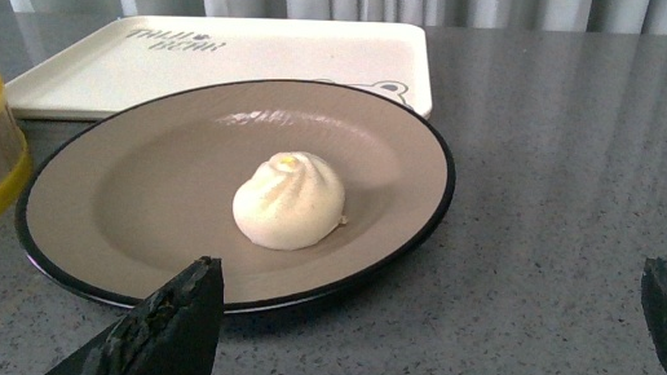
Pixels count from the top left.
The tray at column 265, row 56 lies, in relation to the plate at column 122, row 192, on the right side of it in the image.
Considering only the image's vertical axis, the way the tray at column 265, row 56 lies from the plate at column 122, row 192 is up.
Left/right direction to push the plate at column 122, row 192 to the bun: right.
